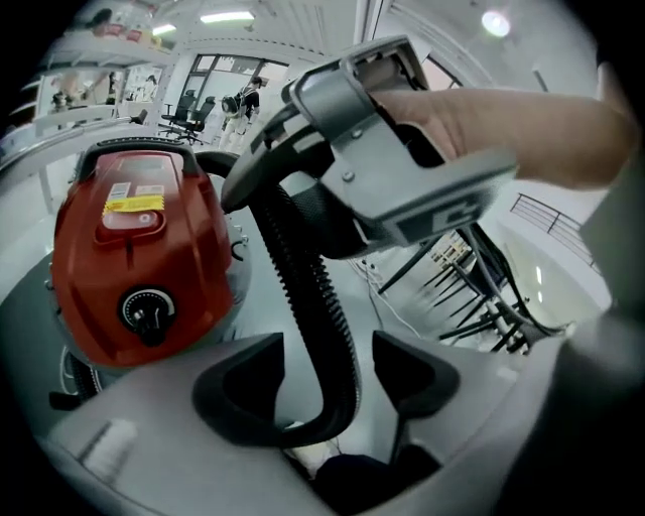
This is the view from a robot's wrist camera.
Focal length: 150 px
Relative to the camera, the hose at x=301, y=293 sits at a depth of 10 centimeters.
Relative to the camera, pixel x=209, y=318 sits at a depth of 12 centimeters.
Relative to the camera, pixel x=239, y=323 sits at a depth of 40 centimeters.
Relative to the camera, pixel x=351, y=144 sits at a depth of 7 centimeters.
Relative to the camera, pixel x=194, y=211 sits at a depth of 11 centimeters.
